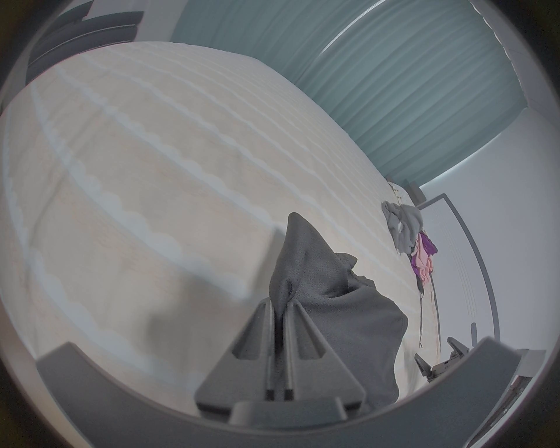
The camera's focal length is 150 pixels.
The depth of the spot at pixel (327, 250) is 15.5 centimetres.
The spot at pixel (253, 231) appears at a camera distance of 14.5 centimetres.
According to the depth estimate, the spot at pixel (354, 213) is 31.0 centimetres from the camera.
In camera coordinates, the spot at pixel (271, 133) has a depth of 25.1 centimetres.
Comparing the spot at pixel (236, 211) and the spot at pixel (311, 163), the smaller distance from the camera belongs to the spot at pixel (236, 211).
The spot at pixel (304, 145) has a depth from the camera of 31.1 centimetres.
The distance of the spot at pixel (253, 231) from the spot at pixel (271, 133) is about 20.2 centimetres.
